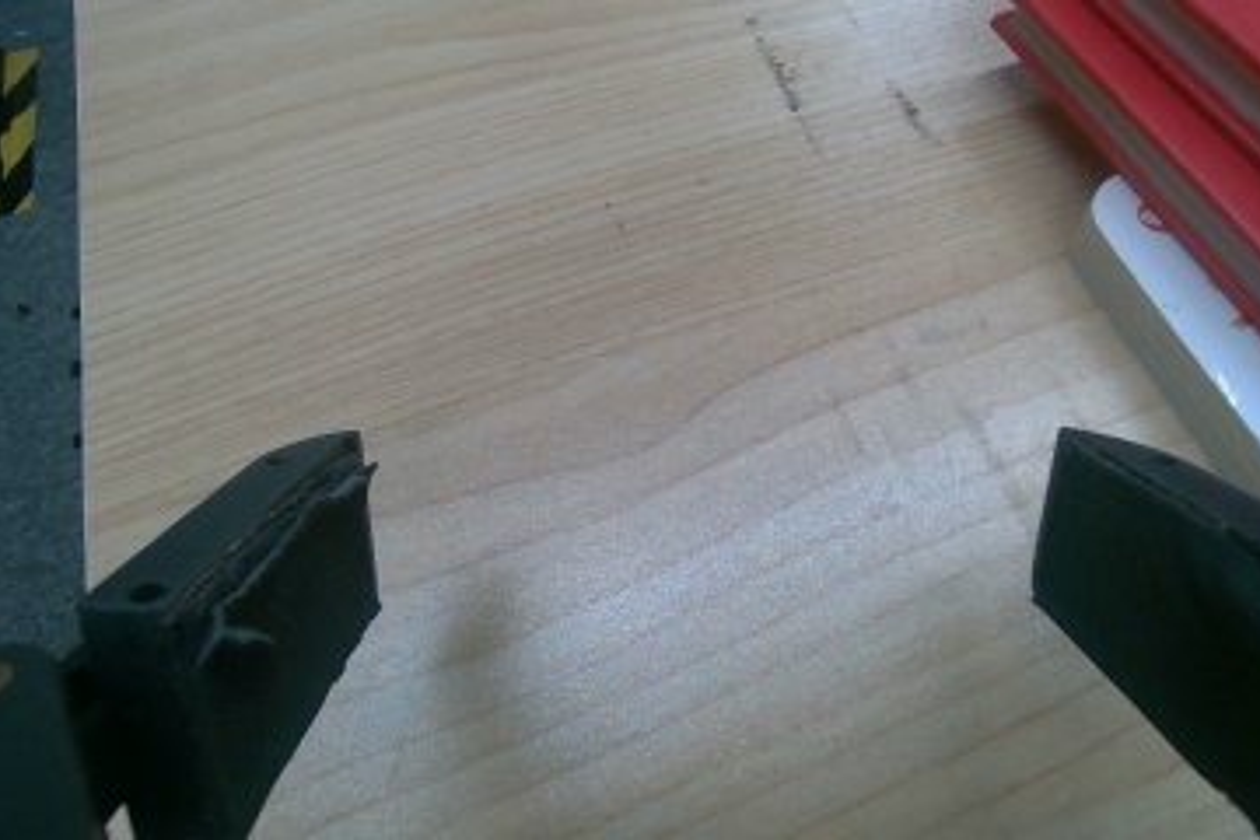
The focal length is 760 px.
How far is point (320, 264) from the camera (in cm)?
15.0
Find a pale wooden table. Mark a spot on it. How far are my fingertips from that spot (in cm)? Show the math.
Where the fingertips would meet: at (685, 470), depth ≈ 11.4 cm
Pale wooden table: at (579, 264), depth ≈ 14.4 cm
Ahead = object depth − fingertip depth = 14.4 − 11.4 = 3.0 cm
Right of the fingertips ≈ -1.7 cm
Down from the fingertips ≈ -3.7 cm
Straight-line distance = √(ahead² + right² + down²) = √(3.0² + (-1.7)² + (-3.7)²) = 5.1 cm
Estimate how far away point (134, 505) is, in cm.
13.2
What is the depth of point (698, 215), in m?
0.146
